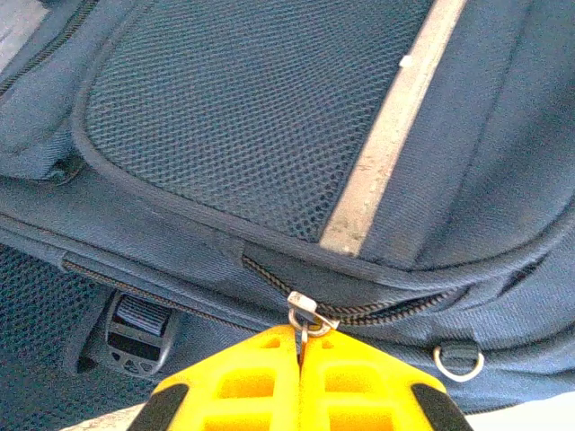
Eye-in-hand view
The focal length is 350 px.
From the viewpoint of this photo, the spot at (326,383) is 7 centimeters away.
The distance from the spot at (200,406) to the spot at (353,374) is 3 centimeters.
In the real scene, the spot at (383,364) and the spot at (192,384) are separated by 4 centimeters, point to point.
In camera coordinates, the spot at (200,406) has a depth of 6 centimeters.
